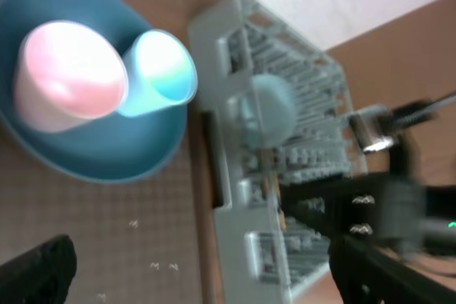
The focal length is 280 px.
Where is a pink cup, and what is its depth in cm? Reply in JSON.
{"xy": [82, 53], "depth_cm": 22.3}
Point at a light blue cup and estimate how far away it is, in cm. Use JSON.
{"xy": [159, 62], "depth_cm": 30.1}
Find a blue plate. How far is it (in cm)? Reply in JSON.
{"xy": [117, 149], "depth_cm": 30.9}
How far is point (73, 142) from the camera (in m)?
0.276
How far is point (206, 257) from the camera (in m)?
0.374
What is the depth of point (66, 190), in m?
0.264
